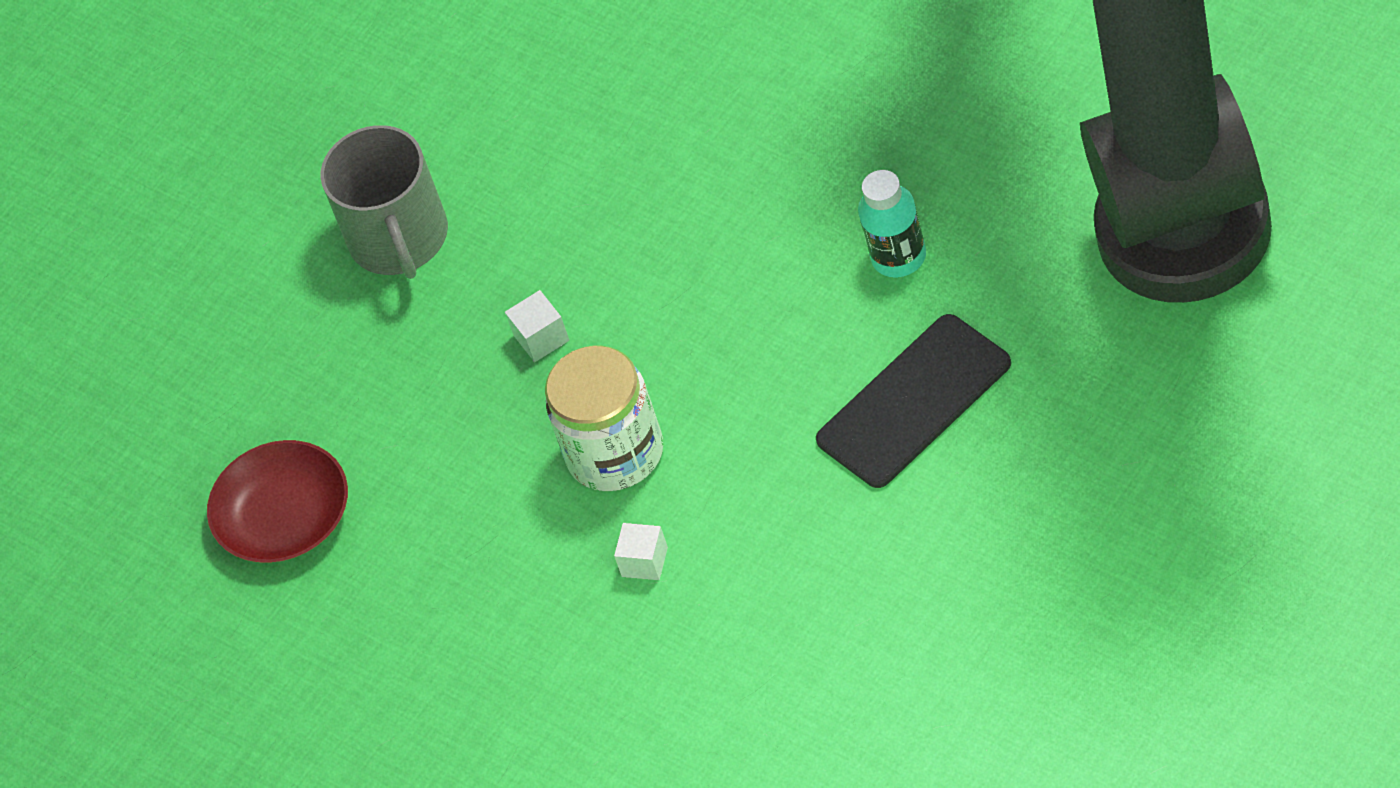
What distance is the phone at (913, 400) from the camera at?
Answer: 406 cm
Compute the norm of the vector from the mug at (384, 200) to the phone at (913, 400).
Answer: 51 cm
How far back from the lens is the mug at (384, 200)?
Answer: 427 cm
